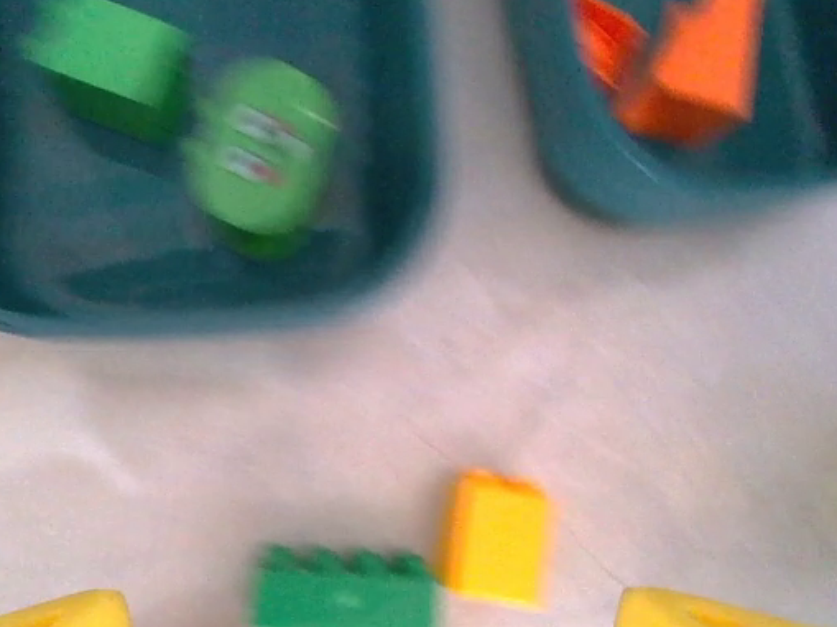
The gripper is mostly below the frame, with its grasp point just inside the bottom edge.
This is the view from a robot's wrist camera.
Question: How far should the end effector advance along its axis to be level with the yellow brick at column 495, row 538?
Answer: 0.108 m

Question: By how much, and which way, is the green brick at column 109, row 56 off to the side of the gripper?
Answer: Left: 0.088 m

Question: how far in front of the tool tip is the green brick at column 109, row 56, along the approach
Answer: 0.176 m

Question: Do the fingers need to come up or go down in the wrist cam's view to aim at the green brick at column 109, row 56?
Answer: Up

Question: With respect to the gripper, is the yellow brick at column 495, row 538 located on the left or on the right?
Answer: Right

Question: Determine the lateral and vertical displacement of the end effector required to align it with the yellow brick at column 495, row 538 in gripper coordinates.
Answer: Right: 0.044 m, down: 0.075 m

